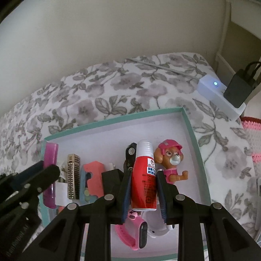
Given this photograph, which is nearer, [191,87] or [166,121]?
[166,121]

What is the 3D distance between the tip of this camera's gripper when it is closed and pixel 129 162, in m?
0.044

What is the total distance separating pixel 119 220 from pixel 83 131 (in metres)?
0.193

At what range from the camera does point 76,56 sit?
365 millimetres

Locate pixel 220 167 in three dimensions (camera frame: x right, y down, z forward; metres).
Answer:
(0.150, 0.059, 0.162)

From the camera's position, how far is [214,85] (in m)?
0.207

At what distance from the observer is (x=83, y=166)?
188 mm

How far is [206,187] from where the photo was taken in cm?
13.4

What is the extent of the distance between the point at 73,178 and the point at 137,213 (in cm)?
11.9

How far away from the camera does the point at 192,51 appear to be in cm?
34.5

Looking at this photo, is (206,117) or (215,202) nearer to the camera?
(215,202)

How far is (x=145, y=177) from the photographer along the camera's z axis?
10.6cm

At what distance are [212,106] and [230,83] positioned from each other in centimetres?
7.2

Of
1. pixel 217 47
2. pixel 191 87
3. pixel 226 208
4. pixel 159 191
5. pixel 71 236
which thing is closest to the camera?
pixel 71 236

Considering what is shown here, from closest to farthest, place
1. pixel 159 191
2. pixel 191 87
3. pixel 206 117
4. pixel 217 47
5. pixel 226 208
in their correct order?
pixel 159 191, pixel 226 208, pixel 206 117, pixel 191 87, pixel 217 47

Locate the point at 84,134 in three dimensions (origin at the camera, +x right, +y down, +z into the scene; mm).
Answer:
(-91, 8, 237)

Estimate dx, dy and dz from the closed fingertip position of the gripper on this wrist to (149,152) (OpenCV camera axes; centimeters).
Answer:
(0.5, -2.4, 0.1)

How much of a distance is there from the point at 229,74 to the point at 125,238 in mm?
499

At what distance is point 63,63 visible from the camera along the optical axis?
1.242 ft

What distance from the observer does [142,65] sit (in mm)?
317

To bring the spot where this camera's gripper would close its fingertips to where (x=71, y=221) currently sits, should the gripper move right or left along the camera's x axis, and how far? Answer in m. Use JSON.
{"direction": "left", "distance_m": 0.052}

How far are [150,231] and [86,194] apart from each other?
0.111 m

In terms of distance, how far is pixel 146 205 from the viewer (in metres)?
0.092

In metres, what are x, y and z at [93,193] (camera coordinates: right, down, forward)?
(-0.059, 0.094, 0.165)

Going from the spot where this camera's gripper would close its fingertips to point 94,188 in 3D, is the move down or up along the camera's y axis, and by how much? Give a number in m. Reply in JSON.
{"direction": "down", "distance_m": 0.039}

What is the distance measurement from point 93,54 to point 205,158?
0.458m
